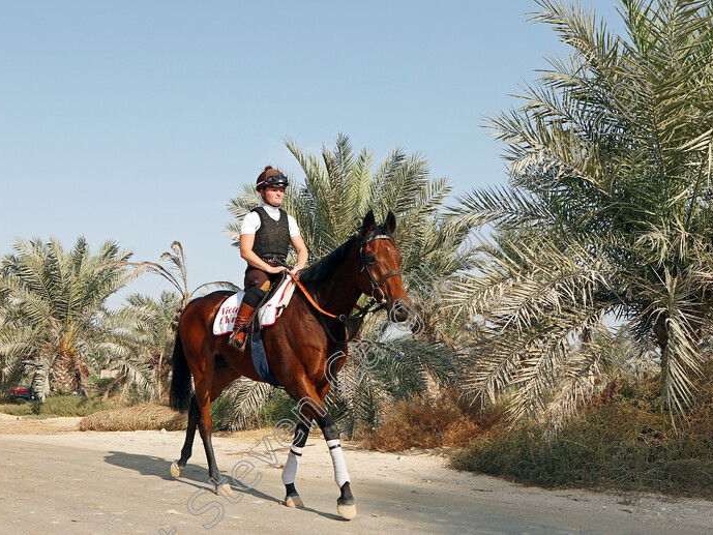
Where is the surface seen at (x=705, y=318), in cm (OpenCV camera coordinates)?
(464, 67, 907)

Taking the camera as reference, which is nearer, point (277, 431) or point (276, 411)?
point (277, 431)

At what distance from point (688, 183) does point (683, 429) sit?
3376 mm

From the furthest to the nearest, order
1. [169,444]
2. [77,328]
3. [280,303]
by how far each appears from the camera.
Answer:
[77,328], [169,444], [280,303]

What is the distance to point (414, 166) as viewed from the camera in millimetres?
14088

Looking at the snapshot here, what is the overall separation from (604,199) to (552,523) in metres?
5.53

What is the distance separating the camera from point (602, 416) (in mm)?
9381

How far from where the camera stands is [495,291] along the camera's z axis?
9.25 meters

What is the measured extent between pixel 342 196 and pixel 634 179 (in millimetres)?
6192

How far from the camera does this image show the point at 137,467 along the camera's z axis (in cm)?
923

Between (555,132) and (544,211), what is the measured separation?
120 centimetres

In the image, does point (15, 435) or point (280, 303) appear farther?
point (15, 435)

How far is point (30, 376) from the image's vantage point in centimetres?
2424

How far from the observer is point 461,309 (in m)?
9.00

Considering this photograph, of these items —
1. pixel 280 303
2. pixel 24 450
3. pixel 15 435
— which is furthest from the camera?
pixel 15 435

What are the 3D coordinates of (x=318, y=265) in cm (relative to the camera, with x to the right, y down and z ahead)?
(-38, -2, 668)

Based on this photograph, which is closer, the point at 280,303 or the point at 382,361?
the point at 280,303

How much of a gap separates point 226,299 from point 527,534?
4208 mm

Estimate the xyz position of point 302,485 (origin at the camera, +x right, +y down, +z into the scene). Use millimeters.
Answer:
(-657, 2662, 8198)

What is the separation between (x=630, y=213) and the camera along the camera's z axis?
9.97 meters

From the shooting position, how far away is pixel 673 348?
27.0 ft

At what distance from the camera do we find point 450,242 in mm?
14074

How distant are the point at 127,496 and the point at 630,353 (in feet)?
23.6
